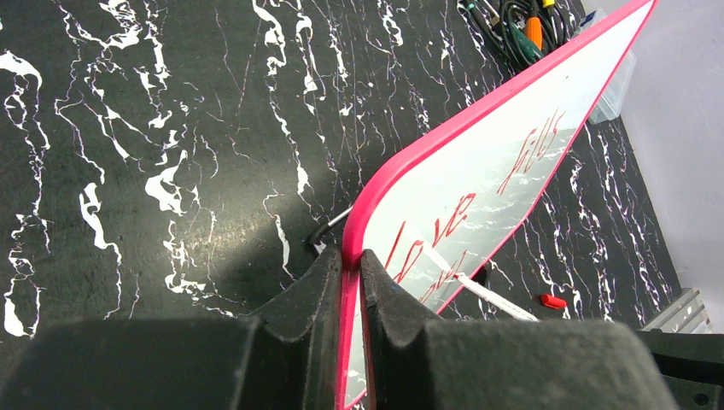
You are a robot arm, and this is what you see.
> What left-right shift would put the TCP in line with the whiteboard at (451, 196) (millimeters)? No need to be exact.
right 51
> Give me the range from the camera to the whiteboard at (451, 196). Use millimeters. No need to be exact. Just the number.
188
